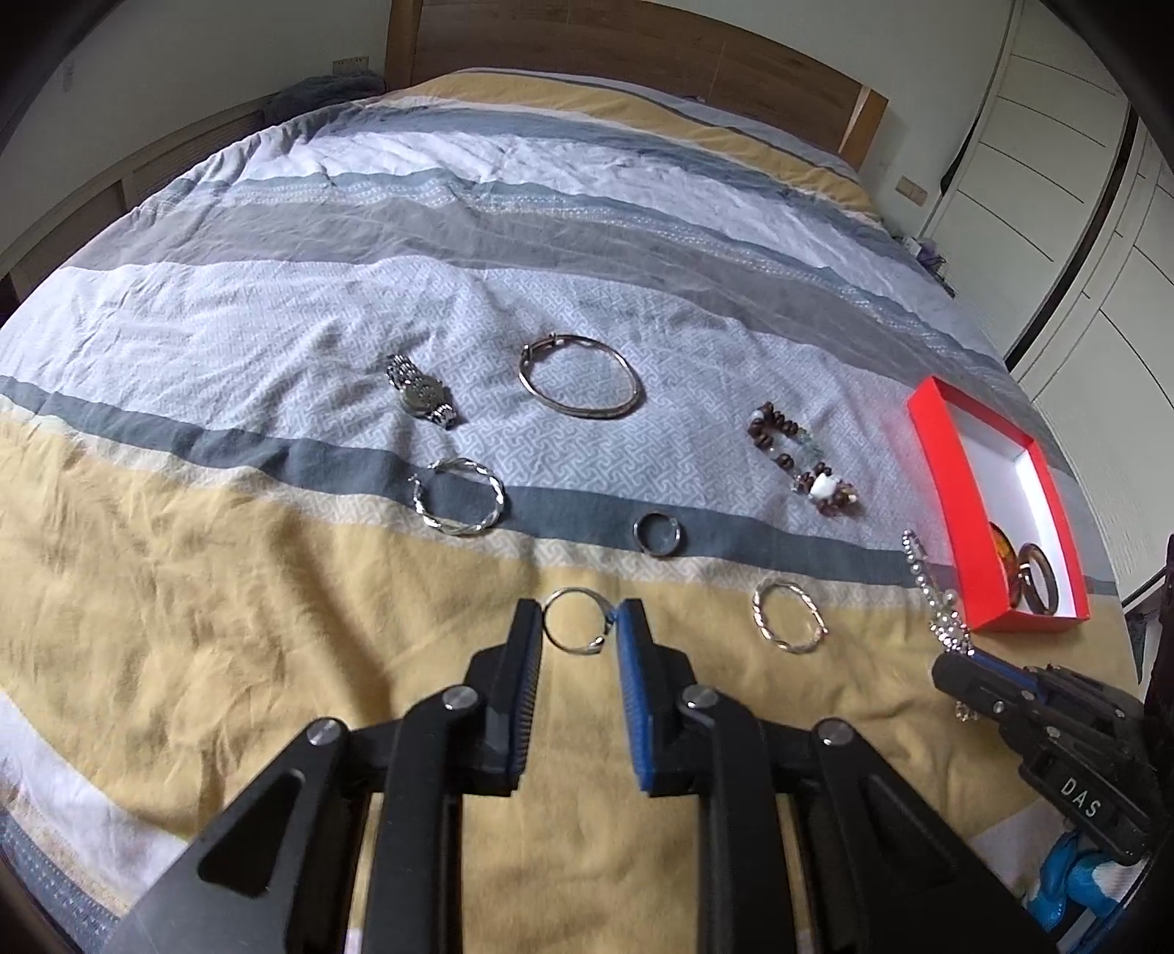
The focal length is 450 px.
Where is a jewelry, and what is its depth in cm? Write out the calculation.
Location: (536, 349)
Edge pixels: (518, 363), (644, 391)
Size in the image = sqrt((644 - 518)^2 + (391 - 363)^2) = 129 px
True size: about 7.2 cm
Distance from the camera = focal length * true size / size in the image = 450 * 7.2 / 129 = 25.1 cm
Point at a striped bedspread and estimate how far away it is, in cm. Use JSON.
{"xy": [221, 568], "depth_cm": 14.2}
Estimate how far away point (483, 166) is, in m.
0.47
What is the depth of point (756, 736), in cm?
6.5
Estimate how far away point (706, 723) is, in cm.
7.1
